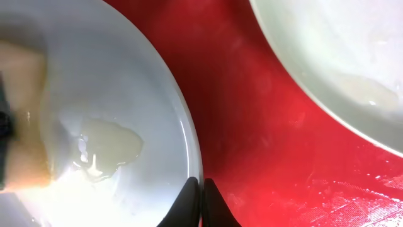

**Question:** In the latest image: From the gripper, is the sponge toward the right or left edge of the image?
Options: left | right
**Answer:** left

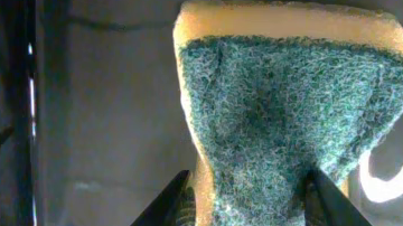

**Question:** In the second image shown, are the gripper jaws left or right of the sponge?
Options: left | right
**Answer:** left

